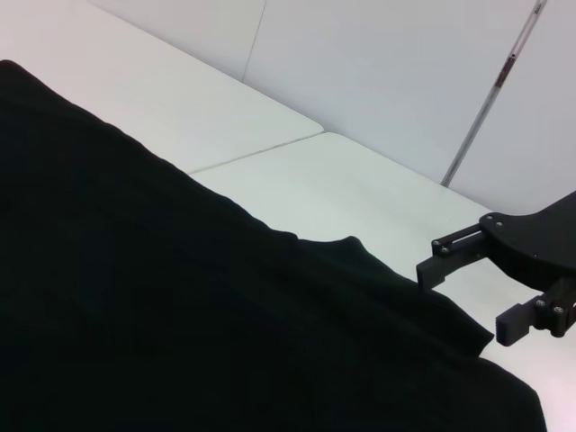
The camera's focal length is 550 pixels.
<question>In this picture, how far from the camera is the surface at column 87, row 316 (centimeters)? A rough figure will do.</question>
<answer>35 cm.</answer>
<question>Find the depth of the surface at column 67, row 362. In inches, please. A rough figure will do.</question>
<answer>12 in.</answer>
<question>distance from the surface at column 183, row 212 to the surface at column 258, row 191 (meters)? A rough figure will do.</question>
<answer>0.13 m.</answer>
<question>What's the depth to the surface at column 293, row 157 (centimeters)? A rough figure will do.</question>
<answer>71 cm.</answer>
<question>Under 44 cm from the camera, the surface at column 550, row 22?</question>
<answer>No.</answer>
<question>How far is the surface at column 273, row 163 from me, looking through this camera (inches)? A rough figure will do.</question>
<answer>26 in.</answer>
